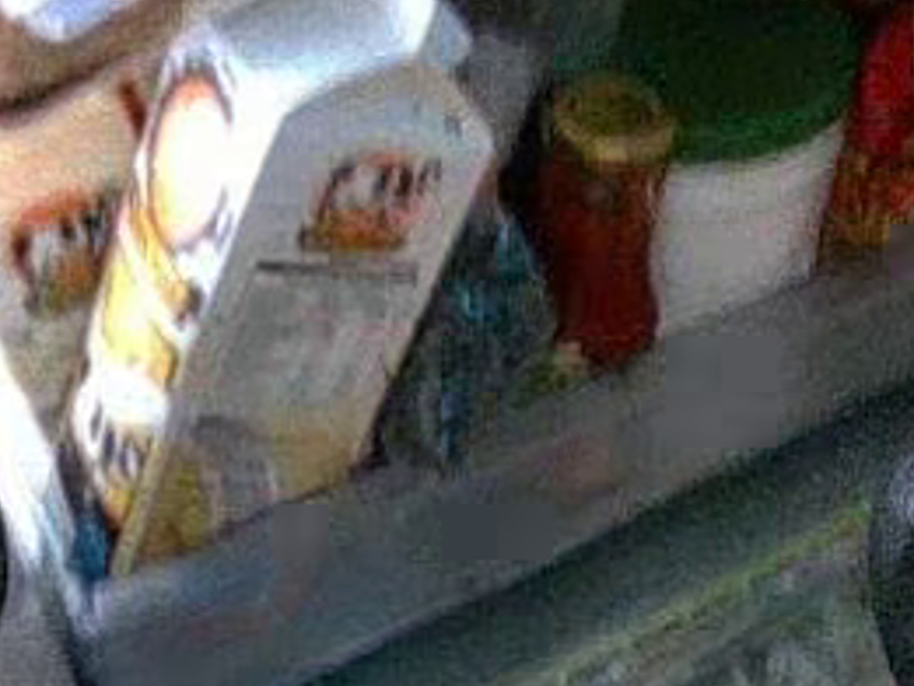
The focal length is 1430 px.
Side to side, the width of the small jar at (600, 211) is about 1.6 inches.
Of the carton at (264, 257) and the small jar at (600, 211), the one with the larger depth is the small jar.
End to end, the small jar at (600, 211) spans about 3.7 inches.
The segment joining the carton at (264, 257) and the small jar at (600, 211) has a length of 4.8 inches.
